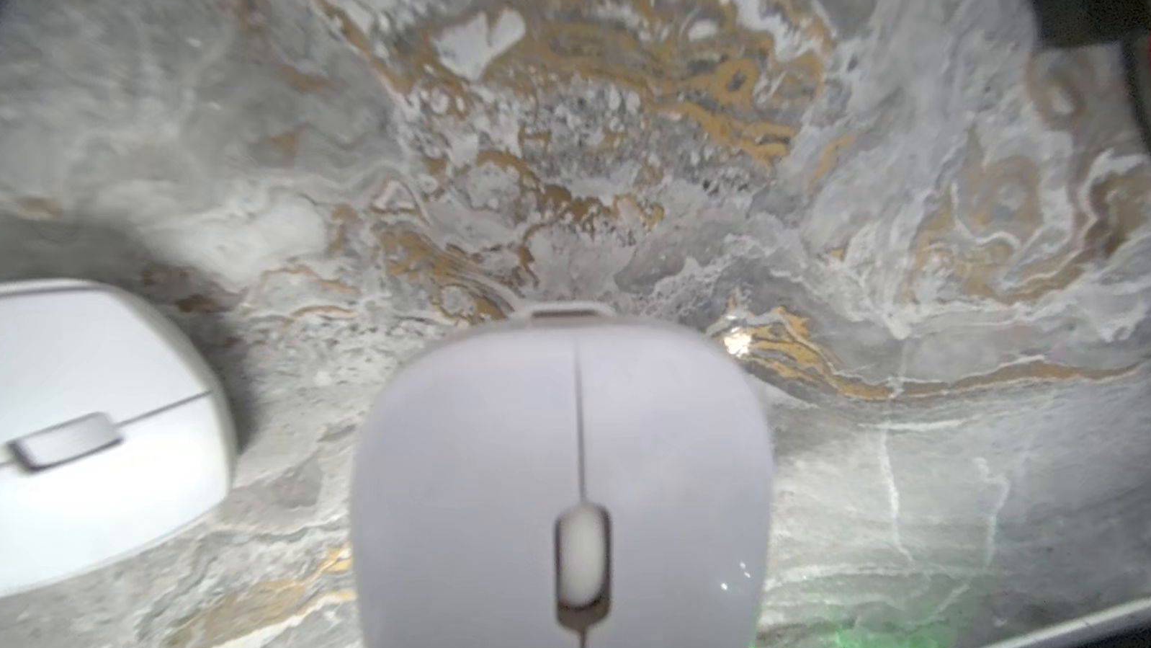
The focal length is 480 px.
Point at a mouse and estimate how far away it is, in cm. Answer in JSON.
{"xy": [72, 447], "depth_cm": 9.4}
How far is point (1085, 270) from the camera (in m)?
0.110
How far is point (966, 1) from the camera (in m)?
0.091
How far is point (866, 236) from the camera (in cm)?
10.6
